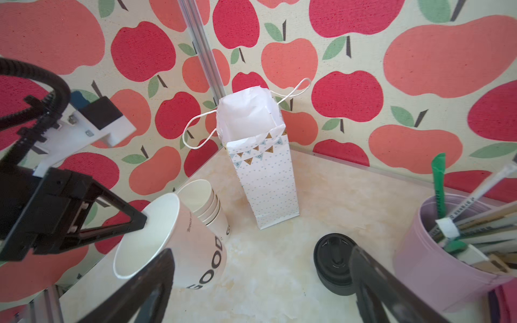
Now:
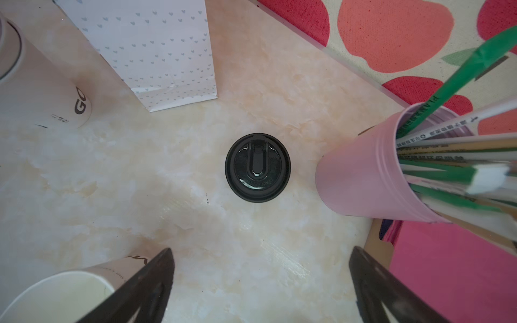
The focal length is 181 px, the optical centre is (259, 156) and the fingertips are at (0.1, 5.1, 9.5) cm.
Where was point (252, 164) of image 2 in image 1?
[332, 255]
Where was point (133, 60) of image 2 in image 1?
[260, 201]
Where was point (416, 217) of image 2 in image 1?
[478, 280]
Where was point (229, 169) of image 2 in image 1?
[317, 262]
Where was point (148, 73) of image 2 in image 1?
[265, 206]
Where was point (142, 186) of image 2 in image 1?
[259, 282]
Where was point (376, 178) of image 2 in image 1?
[429, 254]
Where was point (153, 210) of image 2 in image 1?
[267, 301]
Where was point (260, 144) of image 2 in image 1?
[335, 240]
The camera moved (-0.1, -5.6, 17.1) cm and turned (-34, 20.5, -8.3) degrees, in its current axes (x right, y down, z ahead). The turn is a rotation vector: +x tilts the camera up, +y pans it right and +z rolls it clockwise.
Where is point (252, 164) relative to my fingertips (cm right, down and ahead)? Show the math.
Same point in image 1: (332, 255)
Lens distortion: small, but non-square pixels can throw off triangulation
Depth ≈ 24.0 cm
Right of the camera = (x − centre x) × depth / focal length = (252 − 259) × 24.0 / 181 = -0.9 cm
Down from the camera = (y − centre y) × depth / focal length = (164 − 156) × 24.0 / 181 = 1.1 cm
From the fingertips = (right, down, depth) − fingertips = (-0.9, 1.1, 24.0) − (0.1, 5.1, 9.5) = (-1.0, -4.0, 14.5) cm
Between the fingers? no
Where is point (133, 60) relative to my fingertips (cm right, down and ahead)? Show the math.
Same point in image 1: (260, 201)
Lens distortion: small
Without the rotation = (260, 201) rotated by (34, -20.5, 8.3) degrees = (191, 83)
Disparity in x = 191 − 133 = 58 px
Pixels from centre = 191 − 259 = -68 px
Depth = (focal length × move right − pixels from centre × move ahead) / disparity = (181 × (-0.1) − (-68) × 17.1) / 58 = (-18.1 − (-1162.8)) / 58 = 1144.7 / 58 = 19.7 cm
Right of the camera ≈ -13.7 cm
Down from the camera ≈ -9.7 cm
From the fingertips = (right, down, depth) − fingertips = (-13.7, -9.7, 19.7) − (0.1, 5.1, 9.5) = (-13.8, -14.8, 10.2) cm
Between the fingers? no
